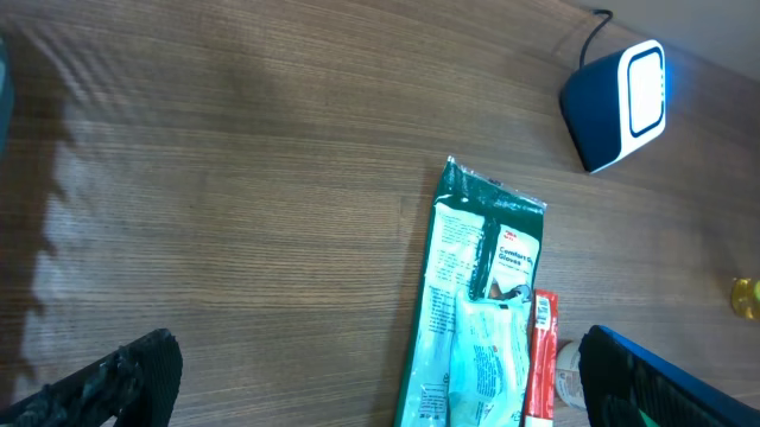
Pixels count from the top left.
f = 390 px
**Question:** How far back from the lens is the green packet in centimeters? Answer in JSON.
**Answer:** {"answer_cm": 37.2}

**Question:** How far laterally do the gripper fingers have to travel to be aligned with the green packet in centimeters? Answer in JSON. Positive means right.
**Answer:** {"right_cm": 10.2}

